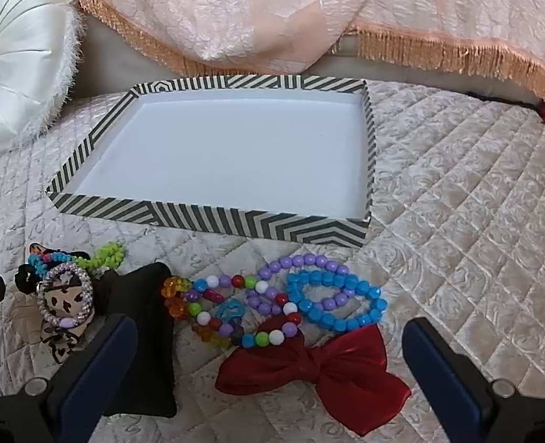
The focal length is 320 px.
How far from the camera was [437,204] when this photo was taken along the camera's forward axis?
0.271 metres

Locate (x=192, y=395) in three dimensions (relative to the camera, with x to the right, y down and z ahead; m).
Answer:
(-0.052, 0.114, 0.184)

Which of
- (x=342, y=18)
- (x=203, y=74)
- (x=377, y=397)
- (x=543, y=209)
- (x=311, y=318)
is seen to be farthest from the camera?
(x=203, y=74)

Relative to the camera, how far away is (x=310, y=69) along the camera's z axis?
1.448ft

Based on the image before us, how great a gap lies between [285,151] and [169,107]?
20.1 cm

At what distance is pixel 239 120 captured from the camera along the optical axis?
377mm

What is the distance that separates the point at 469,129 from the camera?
0.341m

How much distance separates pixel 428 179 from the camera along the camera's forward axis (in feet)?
0.955

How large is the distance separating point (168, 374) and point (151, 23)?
49.2 cm

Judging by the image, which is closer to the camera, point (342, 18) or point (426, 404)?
point (426, 404)

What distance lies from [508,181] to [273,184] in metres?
0.257

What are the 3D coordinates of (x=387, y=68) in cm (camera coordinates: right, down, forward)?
(17.2, -22.8, 41.8)

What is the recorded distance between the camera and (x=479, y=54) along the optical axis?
33.2 centimetres

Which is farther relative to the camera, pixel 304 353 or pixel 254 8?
pixel 254 8

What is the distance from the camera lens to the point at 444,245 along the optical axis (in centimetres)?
24.3

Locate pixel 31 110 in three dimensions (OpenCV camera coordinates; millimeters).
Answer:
(-407, -190, 409)

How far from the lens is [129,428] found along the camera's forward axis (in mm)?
169

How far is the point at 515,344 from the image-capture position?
0.177 metres

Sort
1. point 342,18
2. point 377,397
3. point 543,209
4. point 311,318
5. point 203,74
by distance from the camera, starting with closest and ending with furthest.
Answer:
point 377,397
point 311,318
point 543,209
point 342,18
point 203,74

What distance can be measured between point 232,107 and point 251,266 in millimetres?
238

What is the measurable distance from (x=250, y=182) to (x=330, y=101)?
16.9 cm

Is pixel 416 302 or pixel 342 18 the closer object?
pixel 416 302

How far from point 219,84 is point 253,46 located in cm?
7.1
